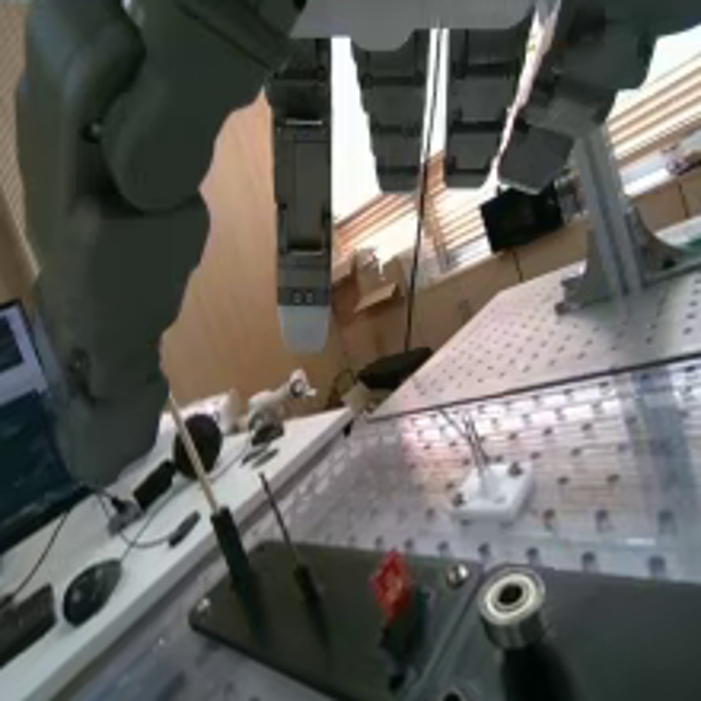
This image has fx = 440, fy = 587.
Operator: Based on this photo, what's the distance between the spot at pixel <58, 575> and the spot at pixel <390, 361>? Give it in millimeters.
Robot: 2165 millimetres
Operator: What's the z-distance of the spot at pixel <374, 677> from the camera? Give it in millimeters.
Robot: 177 millimetres
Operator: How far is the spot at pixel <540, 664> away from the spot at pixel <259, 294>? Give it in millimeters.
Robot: 3093 millimetres
